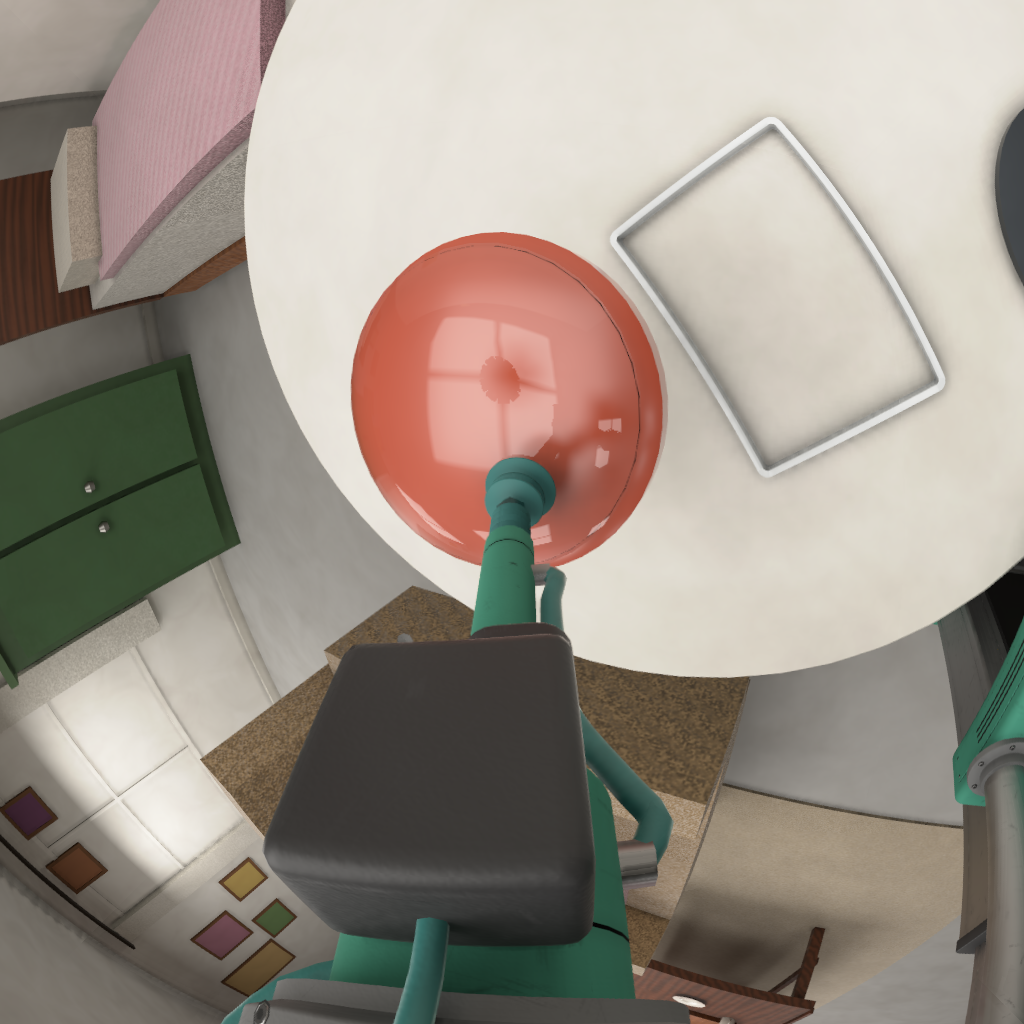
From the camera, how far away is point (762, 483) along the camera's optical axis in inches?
17.19

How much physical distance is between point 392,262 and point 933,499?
654 millimetres

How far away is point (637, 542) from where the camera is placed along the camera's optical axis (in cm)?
54.1

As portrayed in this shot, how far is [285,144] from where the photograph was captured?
57.7cm

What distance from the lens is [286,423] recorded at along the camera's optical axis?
2.16 meters

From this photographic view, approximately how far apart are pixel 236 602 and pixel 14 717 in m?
2.08

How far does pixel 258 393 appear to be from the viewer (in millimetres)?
2216

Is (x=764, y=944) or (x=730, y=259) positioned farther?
(x=764, y=944)

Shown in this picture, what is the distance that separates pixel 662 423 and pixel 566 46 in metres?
0.44

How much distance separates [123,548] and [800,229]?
3.17 meters

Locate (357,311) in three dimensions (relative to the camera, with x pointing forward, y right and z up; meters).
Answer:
(0.631, -0.213, 0.277)

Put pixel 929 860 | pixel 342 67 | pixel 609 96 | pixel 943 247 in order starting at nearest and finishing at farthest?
pixel 943 247
pixel 609 96
pixel 342 67
pixel 929 860

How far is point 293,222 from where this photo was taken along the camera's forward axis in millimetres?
631

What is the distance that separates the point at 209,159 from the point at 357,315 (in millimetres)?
679

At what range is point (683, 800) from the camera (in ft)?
2.16

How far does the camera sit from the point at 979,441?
0.977 ft

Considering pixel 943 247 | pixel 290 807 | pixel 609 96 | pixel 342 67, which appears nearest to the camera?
pixel 290 807

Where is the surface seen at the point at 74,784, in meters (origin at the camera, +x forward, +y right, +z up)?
(2.332, -3.296, -2.053)

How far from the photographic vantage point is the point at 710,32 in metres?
0.27

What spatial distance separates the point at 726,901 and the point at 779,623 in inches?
97.22

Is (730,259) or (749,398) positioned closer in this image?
(730,259)

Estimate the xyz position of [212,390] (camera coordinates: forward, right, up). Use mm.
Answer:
(2507, -1751, 710)
